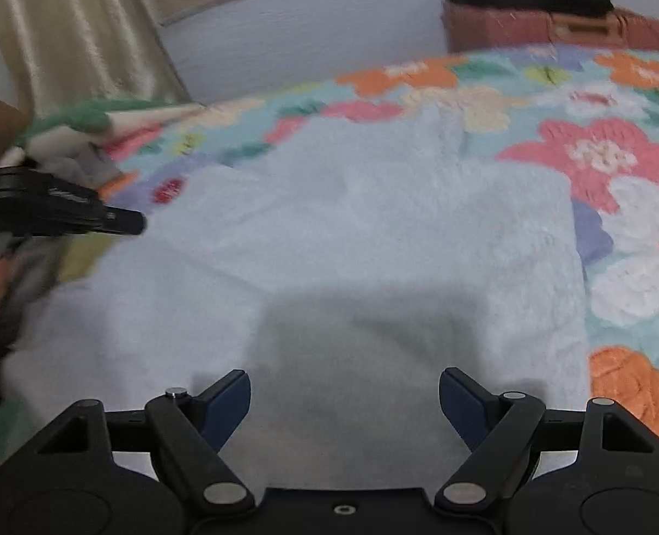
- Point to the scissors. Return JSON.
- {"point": null}
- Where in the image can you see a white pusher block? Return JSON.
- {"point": null}
